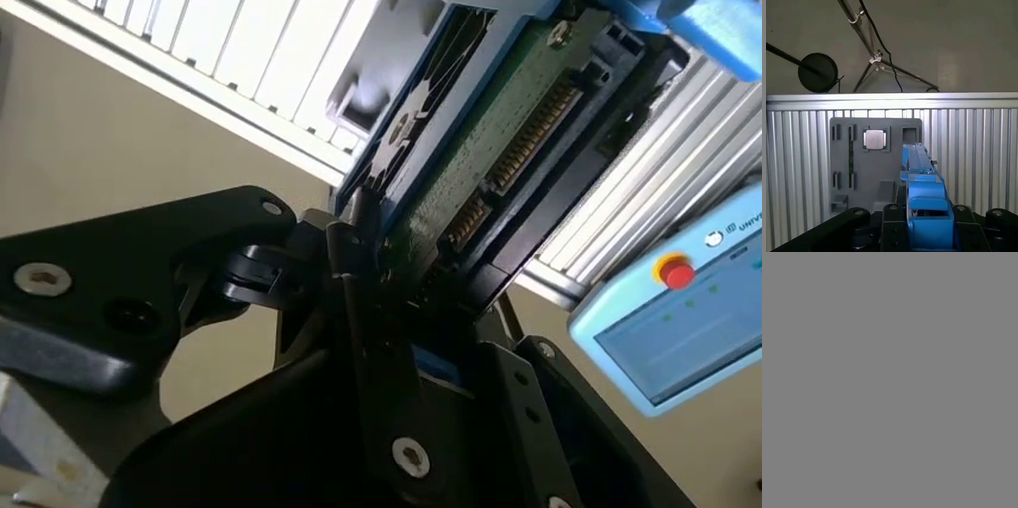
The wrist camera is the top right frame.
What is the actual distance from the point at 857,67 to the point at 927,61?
1.416ft

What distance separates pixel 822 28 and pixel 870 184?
1157 millimetres

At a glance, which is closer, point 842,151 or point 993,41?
point 842,151

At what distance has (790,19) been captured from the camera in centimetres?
129.5

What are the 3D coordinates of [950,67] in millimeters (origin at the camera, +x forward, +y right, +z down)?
(1265, 363, -356)

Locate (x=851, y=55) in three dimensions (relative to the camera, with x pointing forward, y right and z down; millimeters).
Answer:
(1283, -244, -431)

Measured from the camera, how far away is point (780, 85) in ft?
4.32

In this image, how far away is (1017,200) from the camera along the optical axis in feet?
1.53

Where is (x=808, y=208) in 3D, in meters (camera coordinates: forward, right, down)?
(0.485, -0.194, 0.191)

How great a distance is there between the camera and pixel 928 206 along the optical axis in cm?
10.6

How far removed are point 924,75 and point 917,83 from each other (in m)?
0.07

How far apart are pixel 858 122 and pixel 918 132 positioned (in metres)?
0.13

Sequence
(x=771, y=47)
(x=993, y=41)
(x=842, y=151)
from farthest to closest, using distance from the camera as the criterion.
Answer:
(x=993, y=41)
(x=771, y=47)
(x=842, y=151)

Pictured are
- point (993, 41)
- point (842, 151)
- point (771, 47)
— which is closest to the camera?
point (842, 151)

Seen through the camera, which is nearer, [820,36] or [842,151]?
[842,151]

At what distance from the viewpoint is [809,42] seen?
1.29 m

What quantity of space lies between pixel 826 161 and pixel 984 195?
372mm

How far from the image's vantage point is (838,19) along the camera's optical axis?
4.212ft

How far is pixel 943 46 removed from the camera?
1.26 metres

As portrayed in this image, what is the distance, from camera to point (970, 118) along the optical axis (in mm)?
468

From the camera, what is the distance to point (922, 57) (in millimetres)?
1269

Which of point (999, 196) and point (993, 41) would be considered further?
point (993, 41)

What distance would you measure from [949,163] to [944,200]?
1.256 ft
